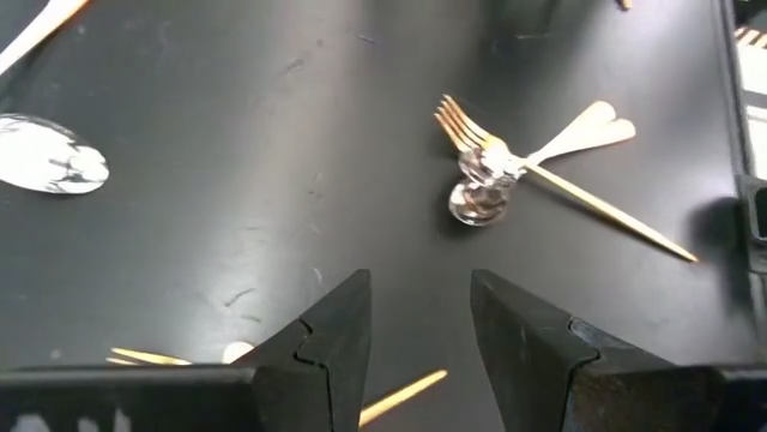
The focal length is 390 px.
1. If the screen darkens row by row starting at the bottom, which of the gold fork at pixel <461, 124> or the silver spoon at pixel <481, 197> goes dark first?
The silver spoon
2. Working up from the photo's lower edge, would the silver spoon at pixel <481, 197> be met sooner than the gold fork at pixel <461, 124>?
Yes
